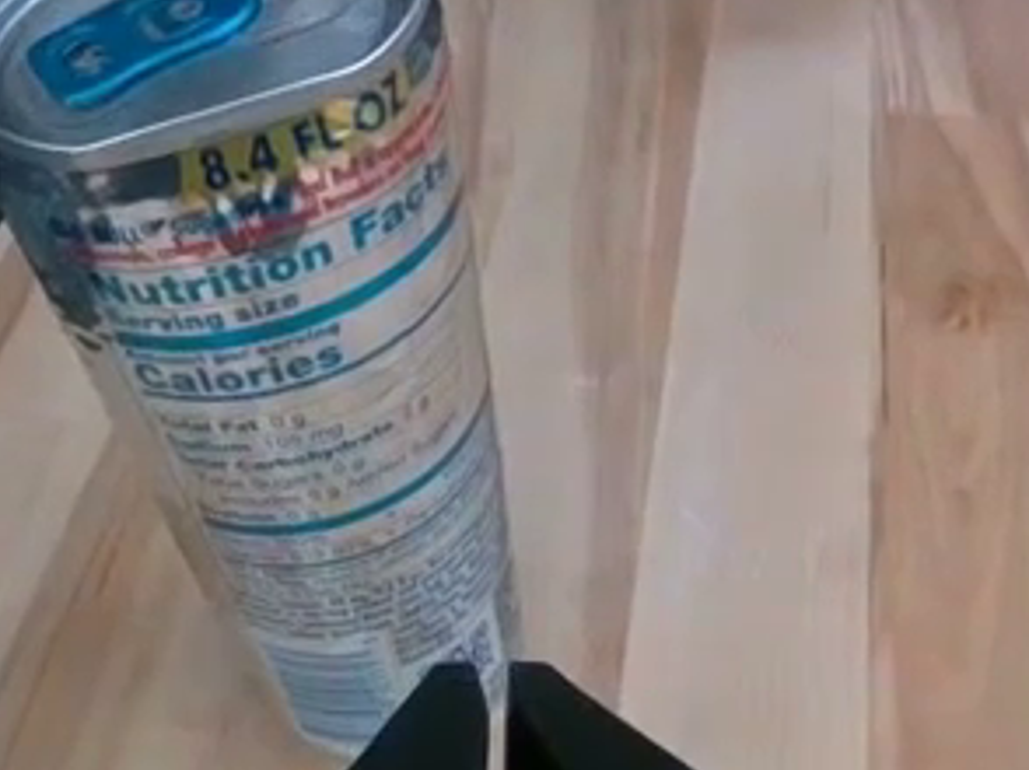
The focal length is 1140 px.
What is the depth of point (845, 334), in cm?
25.8
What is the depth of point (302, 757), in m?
0.215
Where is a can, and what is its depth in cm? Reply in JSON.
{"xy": [201, 64], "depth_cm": 11.3}
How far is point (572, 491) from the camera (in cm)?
24.3
